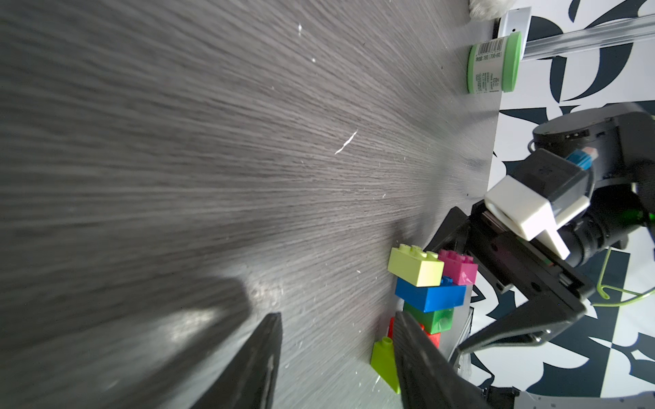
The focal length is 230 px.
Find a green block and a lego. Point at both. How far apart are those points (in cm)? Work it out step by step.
Green block: at (383, 360), depth ≈ 19.5 cm
Lego: at (417, 266), depth ≈ 17.7 cm
Difference across the image ≈ 8.3 cm
Depth difference = 19.5 - 17.7 = 1.8 cm
Total distance = √(difference across the image² + depth difference²) = √(8.3² + 1.8²) = 8.5 cm
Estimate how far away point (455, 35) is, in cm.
25.8
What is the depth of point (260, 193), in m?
0.095
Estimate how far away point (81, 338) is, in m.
0.060
